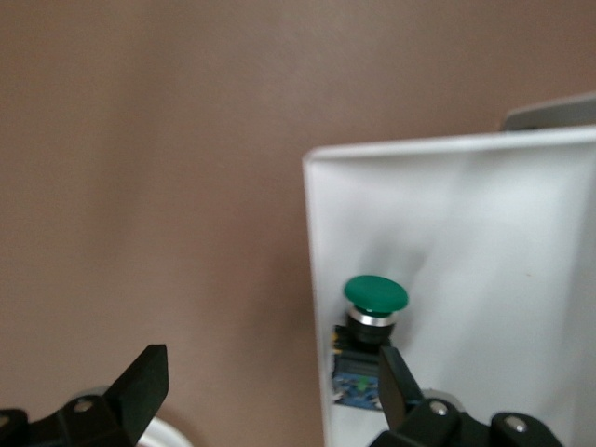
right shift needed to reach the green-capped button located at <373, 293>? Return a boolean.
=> True
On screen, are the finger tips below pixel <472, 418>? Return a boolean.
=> False.
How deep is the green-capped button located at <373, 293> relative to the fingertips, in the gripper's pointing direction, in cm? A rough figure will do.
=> 4 centimetres.
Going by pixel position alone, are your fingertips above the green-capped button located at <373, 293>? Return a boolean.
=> False.
